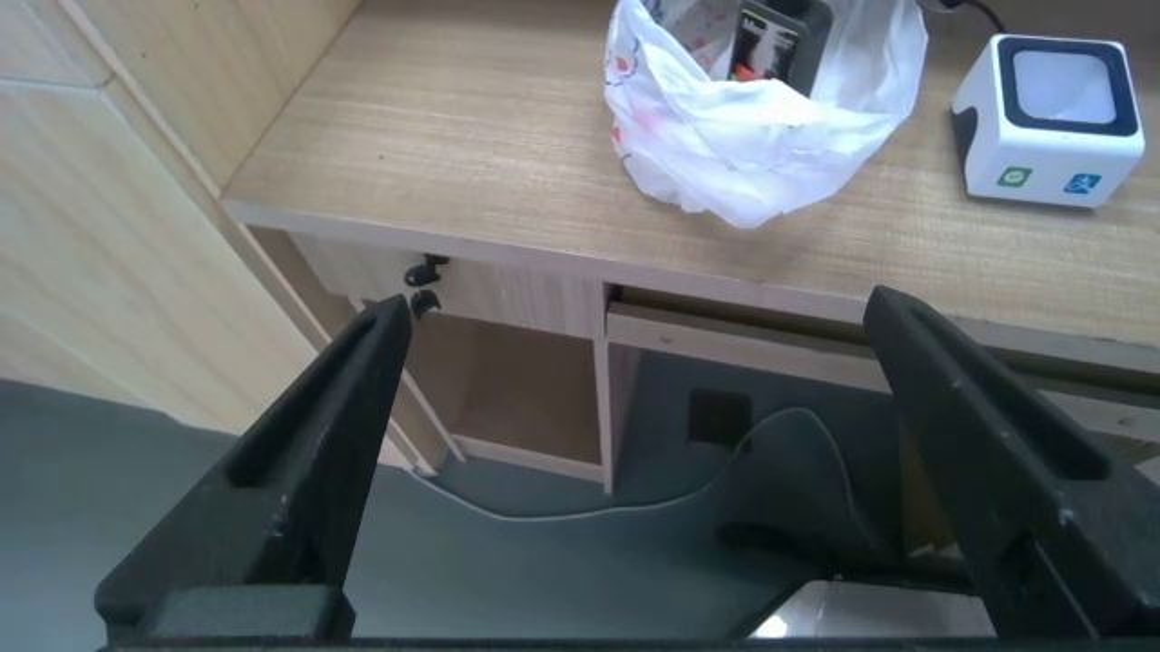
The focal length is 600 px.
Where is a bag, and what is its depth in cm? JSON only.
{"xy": [744, 151], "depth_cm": 34.2}
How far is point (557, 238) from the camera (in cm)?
44.9
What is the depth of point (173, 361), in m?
0.821
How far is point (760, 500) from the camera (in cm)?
104.1
